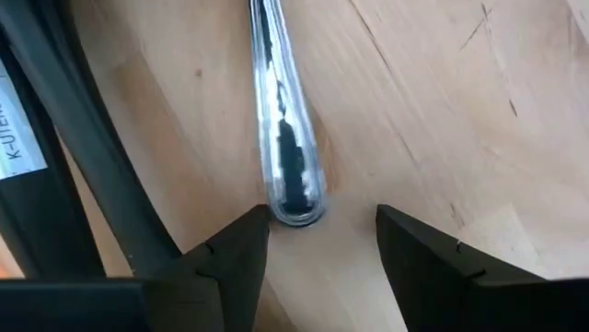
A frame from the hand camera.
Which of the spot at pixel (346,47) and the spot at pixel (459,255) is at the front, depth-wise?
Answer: the spot at pixel (459,255)
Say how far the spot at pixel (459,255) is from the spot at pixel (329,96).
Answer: 0.064 m
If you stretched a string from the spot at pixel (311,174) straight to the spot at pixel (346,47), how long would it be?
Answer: 0.046 m
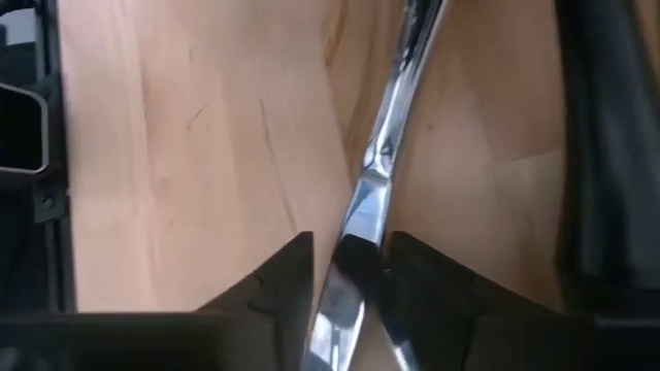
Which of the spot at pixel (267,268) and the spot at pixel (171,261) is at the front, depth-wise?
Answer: the spot at pixel (267,268)
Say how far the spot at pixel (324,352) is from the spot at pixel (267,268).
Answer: 0.052 m
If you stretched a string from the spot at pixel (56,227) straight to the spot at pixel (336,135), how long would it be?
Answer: 0.155 m
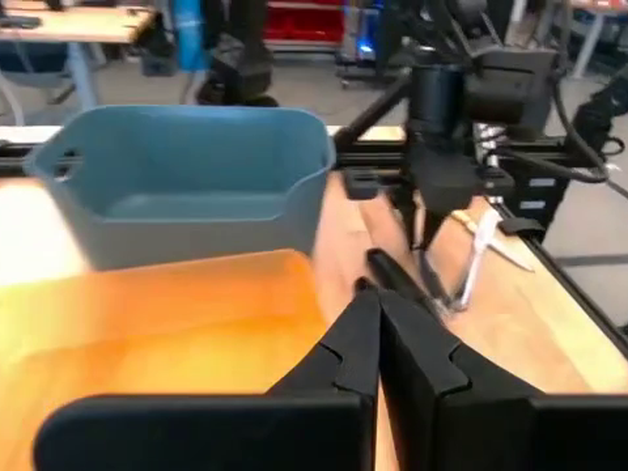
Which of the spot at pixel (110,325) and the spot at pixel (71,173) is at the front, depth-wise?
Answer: the spot at pixel (110,325)
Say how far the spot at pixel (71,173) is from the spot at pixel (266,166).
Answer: 0.214 m
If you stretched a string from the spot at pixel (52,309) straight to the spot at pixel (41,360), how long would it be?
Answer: 0.045 m
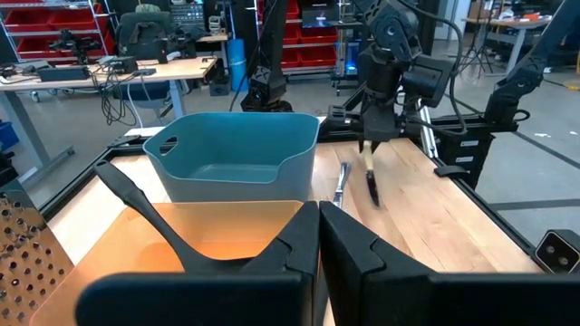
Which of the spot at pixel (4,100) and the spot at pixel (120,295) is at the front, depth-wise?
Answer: the spot at pixel (120,295)
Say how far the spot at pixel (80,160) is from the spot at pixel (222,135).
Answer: 2.450 m
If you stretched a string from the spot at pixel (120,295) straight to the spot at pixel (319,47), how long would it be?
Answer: 4.307 m
